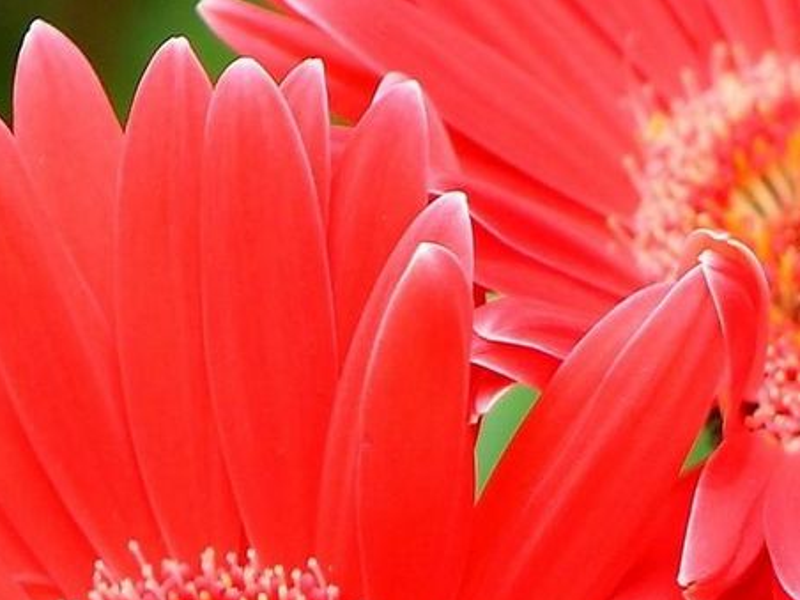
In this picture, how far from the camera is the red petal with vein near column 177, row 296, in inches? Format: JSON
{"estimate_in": 8.2}
